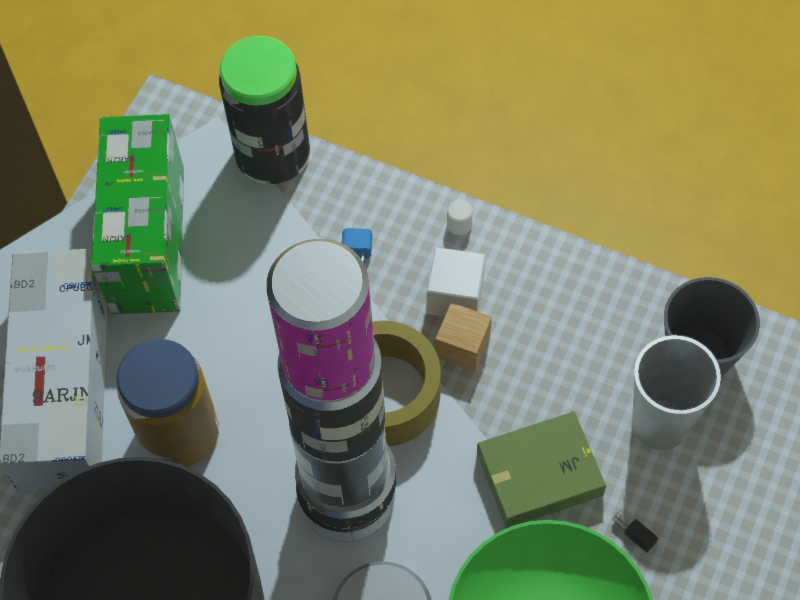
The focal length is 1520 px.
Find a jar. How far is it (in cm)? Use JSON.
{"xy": [264, 109], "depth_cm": 137.0}
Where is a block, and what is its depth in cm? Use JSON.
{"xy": [455, 280], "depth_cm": 138.3}
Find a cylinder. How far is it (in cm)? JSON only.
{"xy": [459, 217], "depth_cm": 143.5}
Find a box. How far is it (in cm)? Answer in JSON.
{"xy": [540, 469], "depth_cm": 132.0}
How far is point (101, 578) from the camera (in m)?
1.308
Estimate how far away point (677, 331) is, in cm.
139.5
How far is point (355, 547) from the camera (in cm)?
132.0
